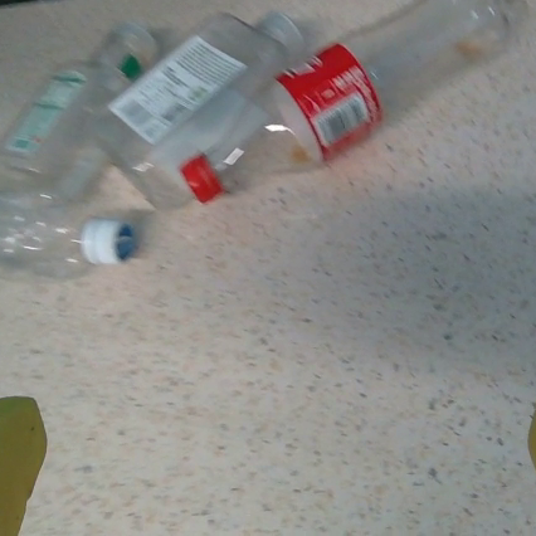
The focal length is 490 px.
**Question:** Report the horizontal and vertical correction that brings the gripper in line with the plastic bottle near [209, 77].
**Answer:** Roughly 49 mm to the left and 23 mm up.

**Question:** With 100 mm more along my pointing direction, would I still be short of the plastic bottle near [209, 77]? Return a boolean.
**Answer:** true

